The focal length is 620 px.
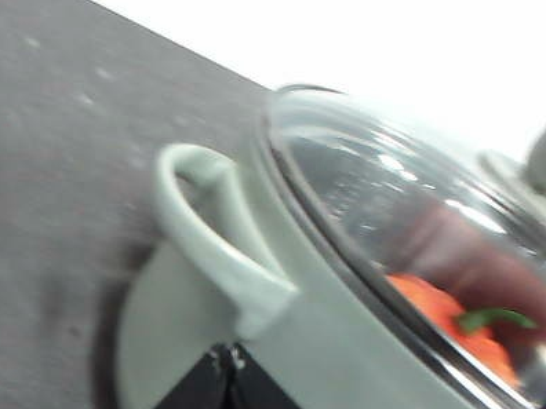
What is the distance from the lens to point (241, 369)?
0.375ft

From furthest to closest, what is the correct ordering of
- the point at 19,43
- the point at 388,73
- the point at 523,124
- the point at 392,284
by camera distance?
1. the point at 523,124
2. the point at 388,73
3. the point at 19,43
4. the point at 392,284

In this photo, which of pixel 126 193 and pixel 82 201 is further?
pixel 126 193

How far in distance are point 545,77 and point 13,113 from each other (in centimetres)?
76.8

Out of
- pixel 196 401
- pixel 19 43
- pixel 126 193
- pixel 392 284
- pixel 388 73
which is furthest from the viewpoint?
pixel 388 73

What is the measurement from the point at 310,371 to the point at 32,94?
0.36 metres

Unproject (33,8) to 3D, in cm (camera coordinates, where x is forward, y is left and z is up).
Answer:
(59.4, 22.7, 18.6)

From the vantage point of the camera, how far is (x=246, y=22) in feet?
2.57

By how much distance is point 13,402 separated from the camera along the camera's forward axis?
0.24 metres

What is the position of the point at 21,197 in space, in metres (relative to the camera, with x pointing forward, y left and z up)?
(0.349, 0.143, 0.004)

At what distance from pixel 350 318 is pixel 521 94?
0.86 meters

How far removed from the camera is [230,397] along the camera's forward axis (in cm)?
10.7

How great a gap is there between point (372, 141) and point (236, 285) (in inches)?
6.69

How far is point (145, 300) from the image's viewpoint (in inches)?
10.17

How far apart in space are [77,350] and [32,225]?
0.09 m

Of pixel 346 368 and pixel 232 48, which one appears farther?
pixel 232 48

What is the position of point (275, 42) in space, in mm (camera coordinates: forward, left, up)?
(807, -2, 205)

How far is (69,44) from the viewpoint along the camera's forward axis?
1.876ft

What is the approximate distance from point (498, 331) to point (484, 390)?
163 mm

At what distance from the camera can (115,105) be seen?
0.52 meters

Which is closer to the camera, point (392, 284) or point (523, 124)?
point (392, 284)

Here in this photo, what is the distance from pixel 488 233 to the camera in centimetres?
35.4

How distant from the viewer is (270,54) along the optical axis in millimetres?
816
